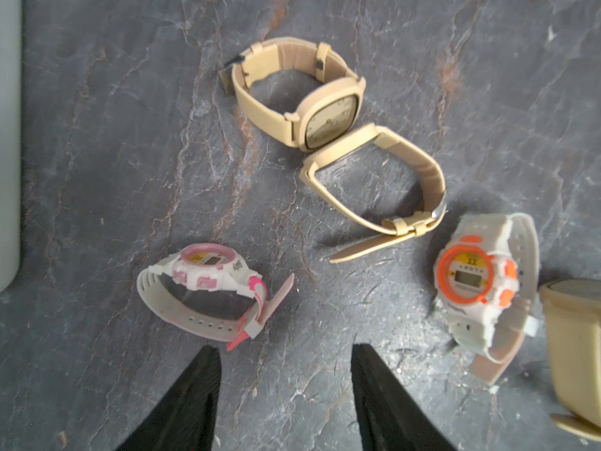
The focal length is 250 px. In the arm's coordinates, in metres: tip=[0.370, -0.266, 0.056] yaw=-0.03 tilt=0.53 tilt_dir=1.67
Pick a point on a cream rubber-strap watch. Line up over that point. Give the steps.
Cream rubber-strap watch: pixel (324, 116)
Where the gripper would land: (287, 321)
Gap right in the picture ≈ 0.018 m
Gap up in the picture ≈ 0.094 m
Picture right, in the arm's axes = (cos(yaw), sin(yaw)) = (cos(-0.03), sin(-0.03)) = (1.000, -0.030)
Picture up, in the arm's axes = (-sin(yaw), cos(yaw)) = (0.030, 1.000)
Move = gap right × picture right + gap up × picture up = 0.018 × (1.000, -0.030) + 0.094 × (0.030, 1.000) = (0.021, 0.093) m
New position = tip + move = (0.370, -0.266) + (0.021, 0.093) = (0.391, -0.173) m
Length of the move = √(0.021² + 0.093²) = 0.095 m
Already lined up (within 0.02 m)? 0.095 ≥ 0.02, so no
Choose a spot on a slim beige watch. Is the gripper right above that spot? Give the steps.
Slim beige watch: pixel (399, 229)
Where the gripper would land: (287, 321)
Gap right in the picture ≈ 0.054 m
Gap up in the picture ≈ 0.048 m
Picture right, in the arm's axes = (cos(yaw), sin(yaw)) = (cos(-0.03), sin(-0.03)) = (1.000, -0.030)
Picture up, in the arm's axes = (-sin(yaw), cos(yaw)) = (0.030, 1.000)
Move = gap right × picture right + gap up × picture up = 0.054 × (1.000, -0.030) + 0.048 × (0.030, 1.000) = (0.055, 0.046) m
New position = tip + move = (0.370, -0.266) + (0.055, 0.046) = (0.425, -0.220) m
Length of the move = √(0.055² + 0.046²) = 0.072 m
Lined up (within 0.02 m)? 0.072 ≥ 0.02, so no
